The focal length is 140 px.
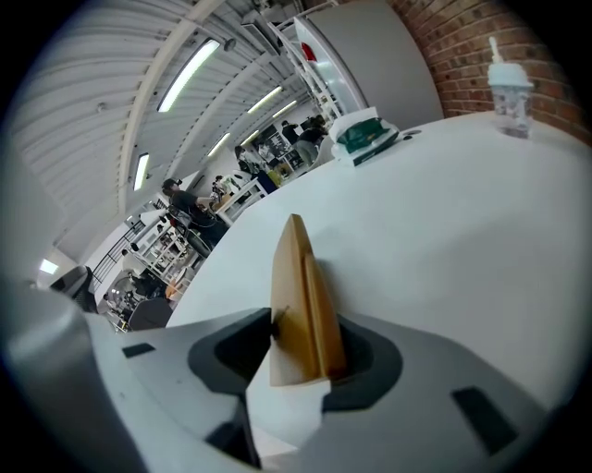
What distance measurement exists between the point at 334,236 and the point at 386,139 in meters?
0.304

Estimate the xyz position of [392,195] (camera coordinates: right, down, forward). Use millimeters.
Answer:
(138, -61, 174)

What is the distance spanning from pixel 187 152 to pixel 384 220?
548.4 cm

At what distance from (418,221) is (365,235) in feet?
0.206

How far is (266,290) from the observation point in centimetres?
18.8

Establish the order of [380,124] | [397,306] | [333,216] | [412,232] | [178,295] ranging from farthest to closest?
[178,295], [380,124], [333,216], [412,232], [397,306]

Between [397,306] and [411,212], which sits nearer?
[397,306]

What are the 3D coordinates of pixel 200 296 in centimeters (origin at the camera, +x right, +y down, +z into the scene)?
(-24.1, 14.6, 29.3)

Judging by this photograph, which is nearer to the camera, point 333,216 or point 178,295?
point 333,216

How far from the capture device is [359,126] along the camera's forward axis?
0.905ft

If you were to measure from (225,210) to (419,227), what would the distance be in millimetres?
2056

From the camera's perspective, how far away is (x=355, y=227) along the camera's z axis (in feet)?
0.576

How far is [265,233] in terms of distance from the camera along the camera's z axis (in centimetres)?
32.7

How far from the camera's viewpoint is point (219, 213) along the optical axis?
5.787 feet

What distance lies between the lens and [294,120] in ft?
13.043

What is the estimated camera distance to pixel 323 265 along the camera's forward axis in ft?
0.538

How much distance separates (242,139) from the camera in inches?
164.73
